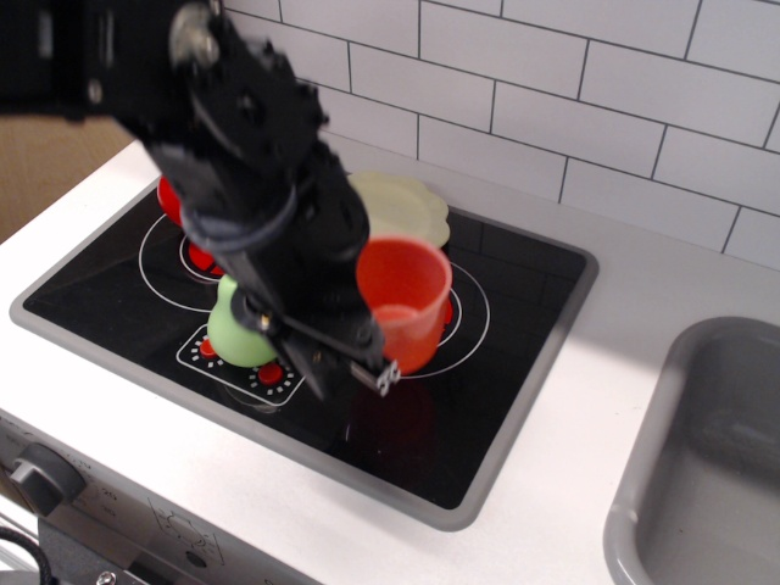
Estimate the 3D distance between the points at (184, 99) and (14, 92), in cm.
4.3
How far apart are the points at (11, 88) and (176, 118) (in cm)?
4.3
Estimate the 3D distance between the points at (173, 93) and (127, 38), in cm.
1.9
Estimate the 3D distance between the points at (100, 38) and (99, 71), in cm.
0.7
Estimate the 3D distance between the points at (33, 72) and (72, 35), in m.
0.013
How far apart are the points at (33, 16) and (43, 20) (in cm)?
0.2
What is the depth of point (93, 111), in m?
0.160
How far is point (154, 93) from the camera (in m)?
0.174
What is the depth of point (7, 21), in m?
0.144
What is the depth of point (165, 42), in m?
0.172
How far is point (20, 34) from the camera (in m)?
0.147
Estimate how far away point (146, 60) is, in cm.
16.9
